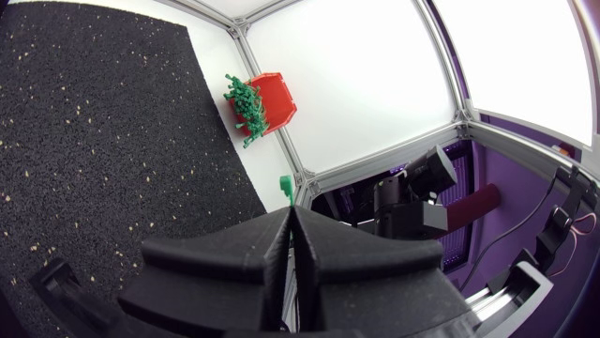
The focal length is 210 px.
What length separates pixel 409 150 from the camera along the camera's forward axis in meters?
0.744

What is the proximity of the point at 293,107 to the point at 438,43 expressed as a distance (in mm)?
640

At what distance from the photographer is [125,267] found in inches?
5.92

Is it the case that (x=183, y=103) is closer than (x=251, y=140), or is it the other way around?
(x=183, y=103)

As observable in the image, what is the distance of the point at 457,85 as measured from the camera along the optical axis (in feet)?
2.060

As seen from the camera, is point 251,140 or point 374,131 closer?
point 251,140

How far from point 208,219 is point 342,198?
170.3 cm

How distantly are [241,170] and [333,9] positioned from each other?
2.236 feet

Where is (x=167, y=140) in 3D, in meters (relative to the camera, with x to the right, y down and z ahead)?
(-0.189, -0.019, 0.286)

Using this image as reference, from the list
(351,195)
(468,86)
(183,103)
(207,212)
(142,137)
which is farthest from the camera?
(351,195)

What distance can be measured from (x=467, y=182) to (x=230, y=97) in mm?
3228

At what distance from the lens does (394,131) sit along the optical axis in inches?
30.35

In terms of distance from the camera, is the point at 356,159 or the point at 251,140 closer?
the point at 251,140

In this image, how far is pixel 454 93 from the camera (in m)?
0.652

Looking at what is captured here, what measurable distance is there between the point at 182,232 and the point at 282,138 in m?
0.610

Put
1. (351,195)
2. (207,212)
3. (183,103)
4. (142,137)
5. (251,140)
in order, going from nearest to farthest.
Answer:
(142,137)
(207,212)
(183,103)
(251,140)
(351,195)

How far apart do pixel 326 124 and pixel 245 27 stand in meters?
0.509

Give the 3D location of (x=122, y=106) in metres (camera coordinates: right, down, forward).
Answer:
(-0.227, -0.063, 0.216)

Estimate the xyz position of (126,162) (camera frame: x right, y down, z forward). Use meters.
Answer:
(-0.202, 0.012, 0.204)

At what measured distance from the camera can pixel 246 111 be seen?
1.452 feet

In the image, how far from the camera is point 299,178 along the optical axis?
84.7cm

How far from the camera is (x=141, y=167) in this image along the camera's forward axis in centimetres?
22.5

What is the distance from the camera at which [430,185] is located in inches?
8.36
